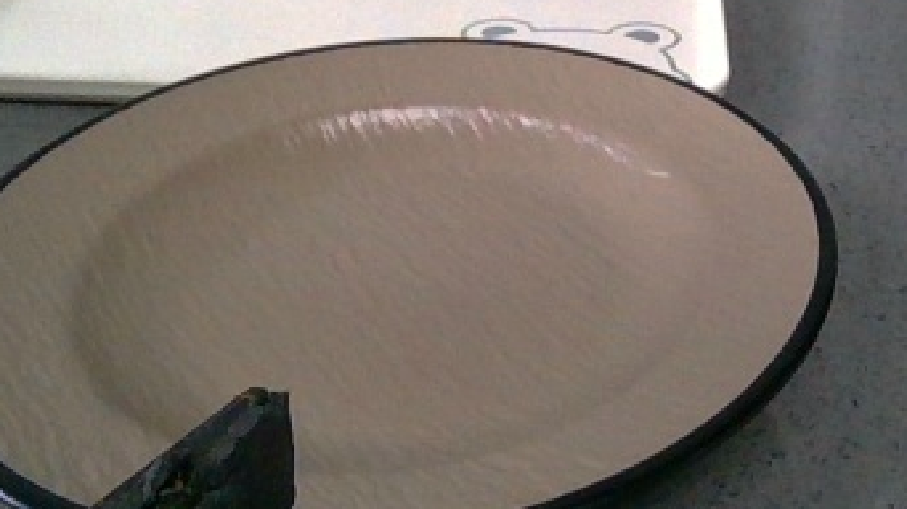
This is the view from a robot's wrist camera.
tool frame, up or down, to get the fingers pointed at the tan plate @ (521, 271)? down
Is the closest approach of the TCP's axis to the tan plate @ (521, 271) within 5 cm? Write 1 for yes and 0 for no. 0
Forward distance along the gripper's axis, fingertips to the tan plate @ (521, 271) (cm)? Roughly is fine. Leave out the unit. 18
